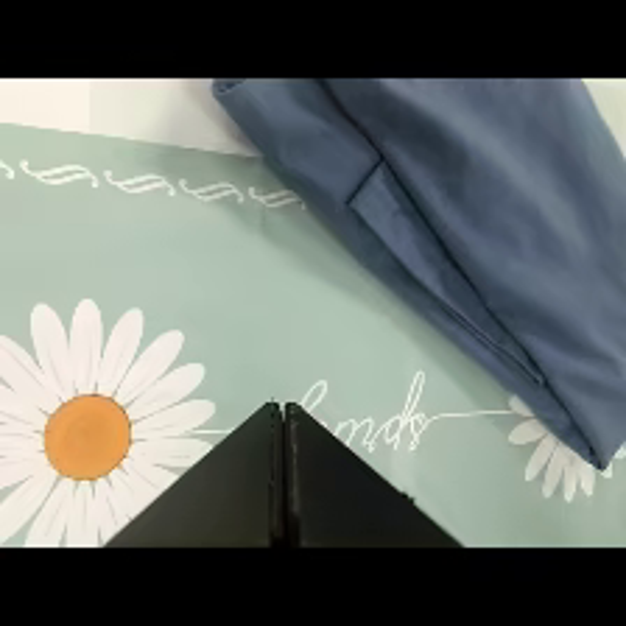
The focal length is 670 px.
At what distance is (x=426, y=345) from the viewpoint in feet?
1.27

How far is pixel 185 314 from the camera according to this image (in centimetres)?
31.8

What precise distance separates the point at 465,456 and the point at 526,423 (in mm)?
53

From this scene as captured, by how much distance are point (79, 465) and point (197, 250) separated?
112 millimetres

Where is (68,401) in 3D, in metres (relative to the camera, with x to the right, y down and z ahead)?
(-0.098, 0.034, 0.294)

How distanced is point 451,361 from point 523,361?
0.168ft

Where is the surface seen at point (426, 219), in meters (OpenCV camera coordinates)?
(0.076, -0.059, 0.377)

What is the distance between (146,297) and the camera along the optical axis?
30.9cm

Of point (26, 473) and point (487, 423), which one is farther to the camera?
point (487, 423)

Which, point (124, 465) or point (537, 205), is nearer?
point (124, 465)

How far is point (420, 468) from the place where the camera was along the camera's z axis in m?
0.39

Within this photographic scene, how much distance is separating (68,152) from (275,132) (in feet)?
0.33

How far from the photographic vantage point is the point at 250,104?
1.072 feet

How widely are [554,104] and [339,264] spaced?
17.5 cm

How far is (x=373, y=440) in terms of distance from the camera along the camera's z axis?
14.66 inches

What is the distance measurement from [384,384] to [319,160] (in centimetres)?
12.7

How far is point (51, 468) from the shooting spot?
0.29 metres

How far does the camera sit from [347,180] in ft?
1.17

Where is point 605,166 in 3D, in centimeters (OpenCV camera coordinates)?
(20.0, -10.1, 42.8)

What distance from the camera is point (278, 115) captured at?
33.3 cm
